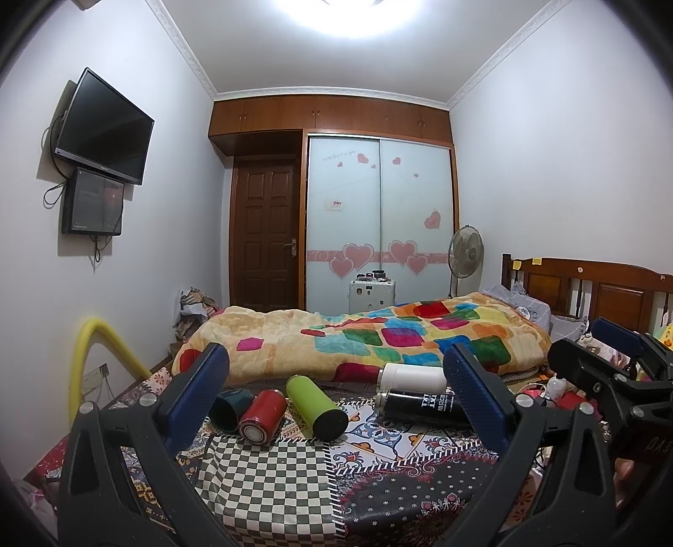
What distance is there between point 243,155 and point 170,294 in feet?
6.358

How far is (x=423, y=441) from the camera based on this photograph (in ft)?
1.162

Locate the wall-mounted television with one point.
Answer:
[102, 128]

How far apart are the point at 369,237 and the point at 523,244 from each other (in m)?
1.369

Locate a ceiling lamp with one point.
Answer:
(350, 12)

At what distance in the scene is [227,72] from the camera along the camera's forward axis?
5.672 feet

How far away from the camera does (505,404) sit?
6.3cm

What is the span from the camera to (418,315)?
127.2 centimetres

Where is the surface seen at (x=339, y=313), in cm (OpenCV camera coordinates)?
(2.1, 39.7, 241.0)

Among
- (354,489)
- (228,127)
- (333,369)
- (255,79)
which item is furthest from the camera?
(228,127)

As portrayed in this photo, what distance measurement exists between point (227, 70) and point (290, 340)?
2.431 meters

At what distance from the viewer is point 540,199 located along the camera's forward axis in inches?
48.32

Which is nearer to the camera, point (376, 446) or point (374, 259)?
point (376, 446)

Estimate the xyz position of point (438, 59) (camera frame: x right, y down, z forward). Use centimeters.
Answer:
(85.4, -178.2, 149.8)

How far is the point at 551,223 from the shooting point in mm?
1147

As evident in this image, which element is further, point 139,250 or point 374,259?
point 374,259

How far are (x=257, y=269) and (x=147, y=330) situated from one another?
1678 mm

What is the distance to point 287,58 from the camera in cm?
164.3

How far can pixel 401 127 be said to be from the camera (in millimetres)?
2294
